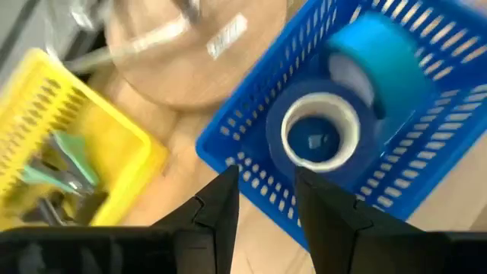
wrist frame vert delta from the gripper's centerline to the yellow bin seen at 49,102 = Up 0.7 inches
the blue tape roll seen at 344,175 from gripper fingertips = 2.6 inches
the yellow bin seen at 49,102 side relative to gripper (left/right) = Left
